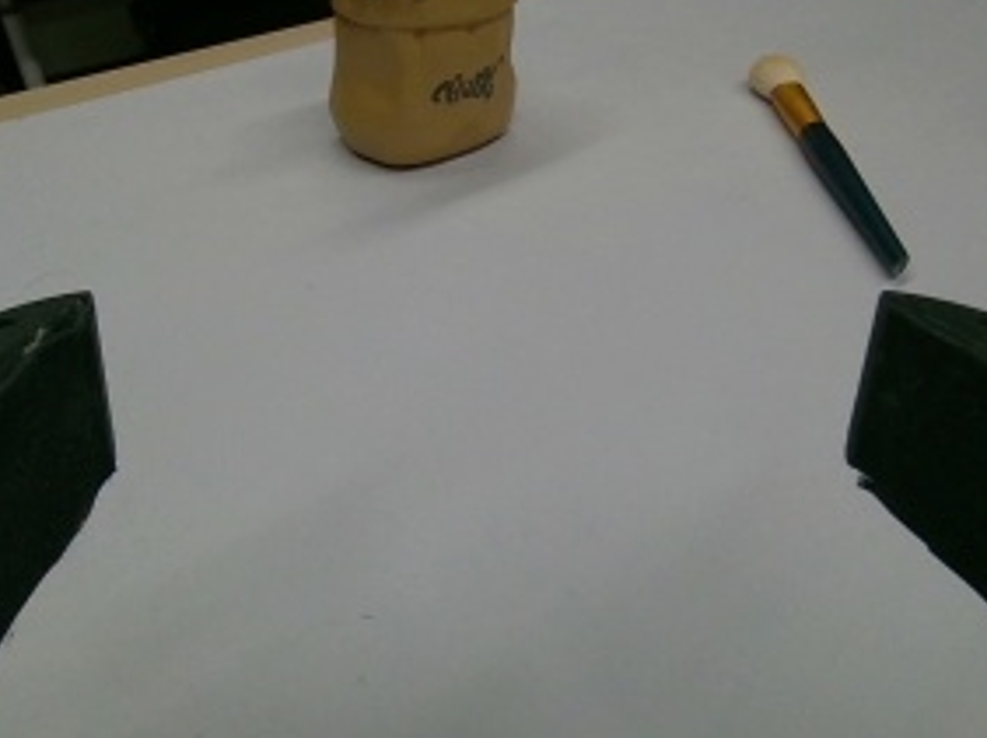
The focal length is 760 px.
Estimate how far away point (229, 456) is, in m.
0.20
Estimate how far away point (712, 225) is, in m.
0.29
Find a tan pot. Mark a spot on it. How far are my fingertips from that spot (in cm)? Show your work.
Where the fingertips would meet: pixel (491, 368), depth ≈ 11.4 cm
Tan pot: pixel (421, 61), depth ≈ 30.3 cm
Ahead = object depth - fingertip depth = 30.3 - 11.4 = 18.9 cm
Right of the fingertips ≈ -1.2 cm
Down from the fingertips ≈ -11.0 cm
Total distance = √(ahead² + right² + down²) = √(18.9² + (-1.2)² + (-11.0)²) = 21.9 cm
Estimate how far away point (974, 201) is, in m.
0.30
